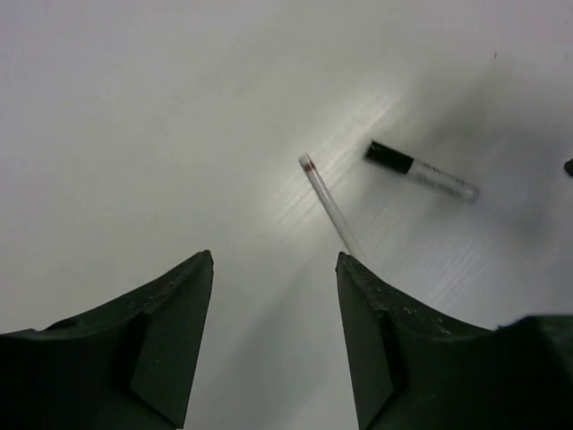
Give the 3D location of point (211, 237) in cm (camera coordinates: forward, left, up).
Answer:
(26.1, 5.8, -1.7)

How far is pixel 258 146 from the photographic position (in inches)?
10.54

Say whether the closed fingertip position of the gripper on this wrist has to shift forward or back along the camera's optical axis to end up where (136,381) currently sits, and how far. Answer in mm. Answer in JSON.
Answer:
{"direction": "back", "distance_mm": 73}

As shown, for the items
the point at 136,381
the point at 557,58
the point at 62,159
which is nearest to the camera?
the point at 136,381

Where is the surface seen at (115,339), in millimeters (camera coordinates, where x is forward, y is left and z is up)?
(68, 34, -24)

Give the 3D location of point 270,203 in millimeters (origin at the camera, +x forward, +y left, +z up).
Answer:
(265, 14, 9)

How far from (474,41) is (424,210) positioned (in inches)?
5.74

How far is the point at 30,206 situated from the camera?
0.26 meters

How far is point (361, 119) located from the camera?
0.894 feet

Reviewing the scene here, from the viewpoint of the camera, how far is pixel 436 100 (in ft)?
0.91

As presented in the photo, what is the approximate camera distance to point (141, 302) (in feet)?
0.30

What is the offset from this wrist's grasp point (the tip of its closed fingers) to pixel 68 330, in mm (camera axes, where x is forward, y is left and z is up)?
(-81, 37, -4)

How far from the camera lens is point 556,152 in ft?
0.91

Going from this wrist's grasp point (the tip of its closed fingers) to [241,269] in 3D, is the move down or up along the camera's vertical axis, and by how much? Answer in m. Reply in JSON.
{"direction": "down", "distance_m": 0.021}

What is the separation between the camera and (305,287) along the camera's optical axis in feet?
0.86

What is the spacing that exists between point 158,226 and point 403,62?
23.0cm

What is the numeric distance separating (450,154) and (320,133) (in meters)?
0.10

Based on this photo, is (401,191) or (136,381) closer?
(136,381)

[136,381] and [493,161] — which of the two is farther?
[493,161]

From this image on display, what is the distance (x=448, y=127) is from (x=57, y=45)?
1.018 ft

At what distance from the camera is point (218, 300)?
0.846 ft

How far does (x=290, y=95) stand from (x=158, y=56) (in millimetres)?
107

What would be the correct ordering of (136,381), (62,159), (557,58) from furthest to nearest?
(557,58)
(62,159)
(136,381)

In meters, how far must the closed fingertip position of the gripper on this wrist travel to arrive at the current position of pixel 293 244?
0.11

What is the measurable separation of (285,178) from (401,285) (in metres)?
0.12

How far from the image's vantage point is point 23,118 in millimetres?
262

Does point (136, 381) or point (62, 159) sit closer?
point (136, 381)
